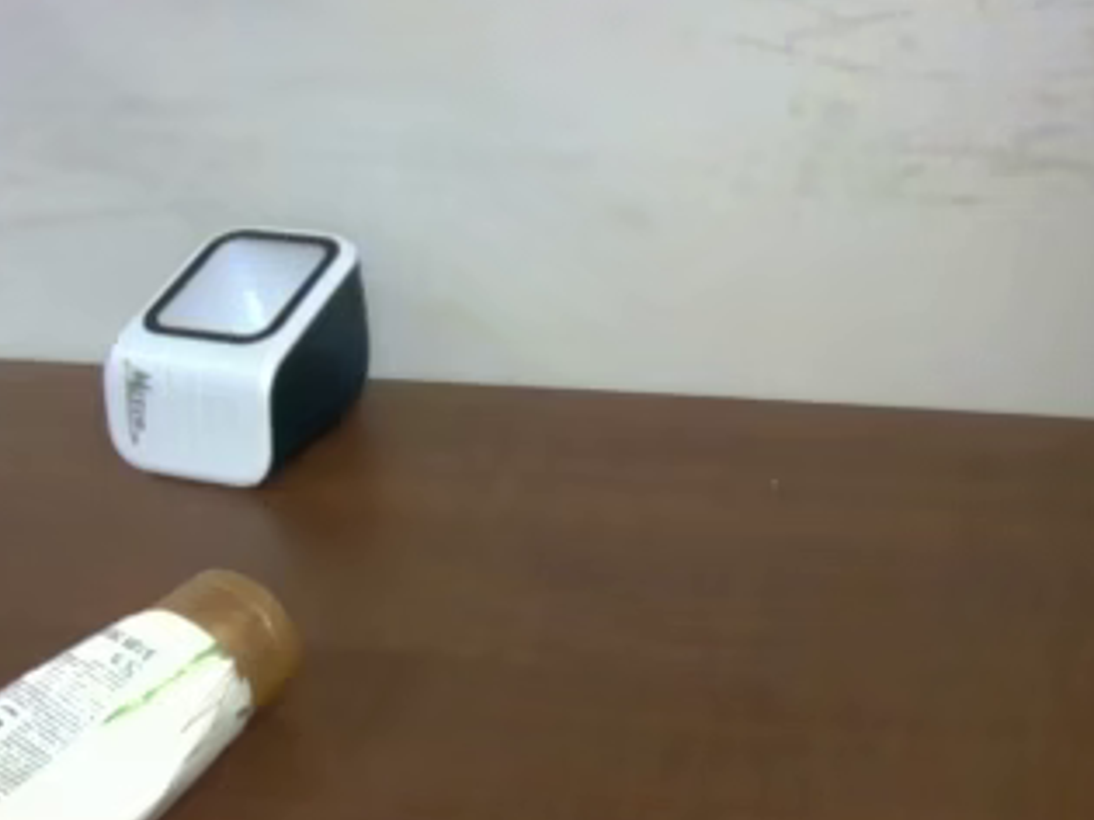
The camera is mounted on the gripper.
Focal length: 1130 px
The real width of the scanner seen at (241, 352) is roughly 5.0 inches.
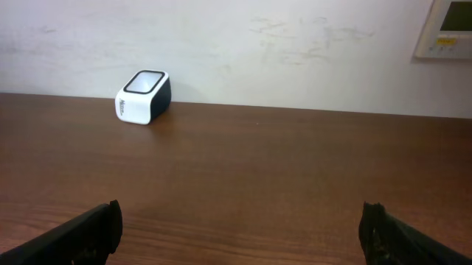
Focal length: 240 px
The real width of the barcode scanner seen at (144, 97) is roughly 4.9 inches.
